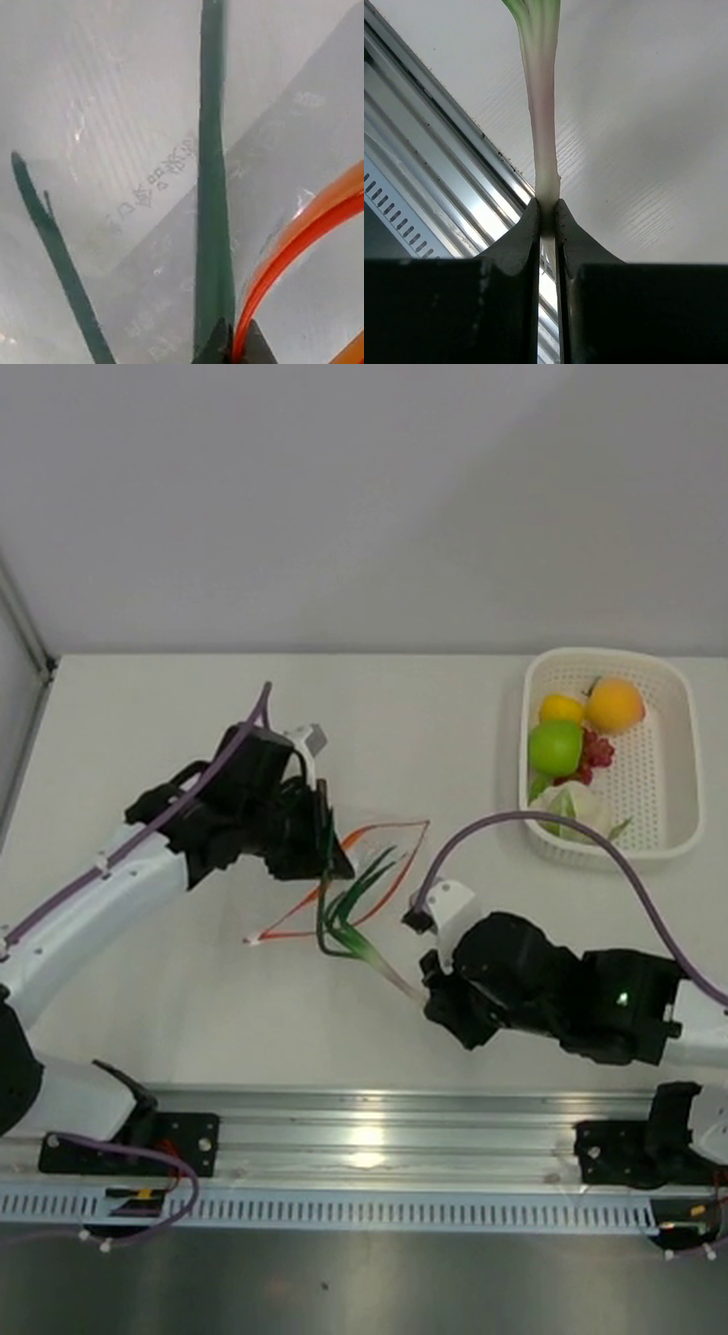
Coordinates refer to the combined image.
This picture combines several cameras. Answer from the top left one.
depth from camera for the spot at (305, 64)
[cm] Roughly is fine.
Approximately 34 cm.
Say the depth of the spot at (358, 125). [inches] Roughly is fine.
Approximately 14 in.
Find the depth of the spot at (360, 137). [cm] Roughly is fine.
Approximately 37 cm.
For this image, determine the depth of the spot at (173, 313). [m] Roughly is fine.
Approximately 0.33 m.
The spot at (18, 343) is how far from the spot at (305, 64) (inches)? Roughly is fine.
Approximately 8 in.
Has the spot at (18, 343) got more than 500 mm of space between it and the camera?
No.
